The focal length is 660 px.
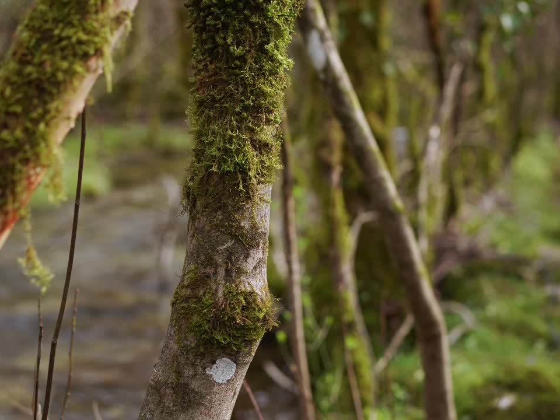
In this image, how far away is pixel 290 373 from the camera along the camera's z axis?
640 cm

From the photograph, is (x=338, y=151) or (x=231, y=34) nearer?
(x=231, y=34)

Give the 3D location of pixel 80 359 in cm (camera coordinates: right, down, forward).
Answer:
(-210, 158, 701)

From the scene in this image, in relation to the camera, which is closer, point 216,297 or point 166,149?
point 216,297

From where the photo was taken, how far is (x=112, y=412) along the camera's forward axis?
599 centimetres

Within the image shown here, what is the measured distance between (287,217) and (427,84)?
5.57 metres

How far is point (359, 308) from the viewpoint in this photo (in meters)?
6.28

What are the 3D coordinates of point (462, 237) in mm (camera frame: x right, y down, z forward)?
(2201, 327, 7878)

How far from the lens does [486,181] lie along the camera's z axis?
13022 mm

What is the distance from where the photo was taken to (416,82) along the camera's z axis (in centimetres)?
837

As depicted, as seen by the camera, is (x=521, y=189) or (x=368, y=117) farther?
(x=521, y=189)

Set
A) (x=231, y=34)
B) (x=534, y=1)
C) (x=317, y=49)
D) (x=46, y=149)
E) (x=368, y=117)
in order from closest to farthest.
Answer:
(x=231, y=34)
(x=46, y=149)
(x=317, y=49)
(x=534, y=1)
(x=368, y=117)

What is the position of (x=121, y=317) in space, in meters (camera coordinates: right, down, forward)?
(-1.97, 1.33, 8.23)

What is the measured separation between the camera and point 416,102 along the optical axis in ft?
41.4

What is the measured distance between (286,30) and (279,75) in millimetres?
117

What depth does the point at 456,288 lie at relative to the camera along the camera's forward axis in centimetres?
759

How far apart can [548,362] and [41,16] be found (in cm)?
506

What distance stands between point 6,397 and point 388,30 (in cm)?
489

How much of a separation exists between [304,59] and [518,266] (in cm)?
411

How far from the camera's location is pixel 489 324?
6.70 metres

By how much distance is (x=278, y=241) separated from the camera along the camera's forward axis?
8.07m

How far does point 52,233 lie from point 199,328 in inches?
406

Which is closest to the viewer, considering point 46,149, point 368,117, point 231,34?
point 231,34
